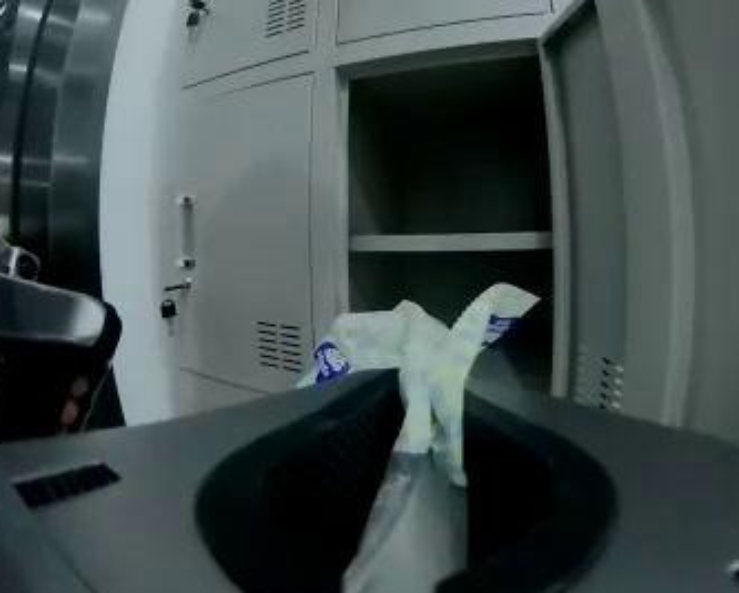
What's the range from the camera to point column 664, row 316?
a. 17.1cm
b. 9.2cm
a
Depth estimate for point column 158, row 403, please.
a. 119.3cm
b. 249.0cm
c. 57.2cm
c
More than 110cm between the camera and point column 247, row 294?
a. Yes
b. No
b
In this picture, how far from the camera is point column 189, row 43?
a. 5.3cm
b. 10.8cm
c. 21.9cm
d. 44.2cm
d
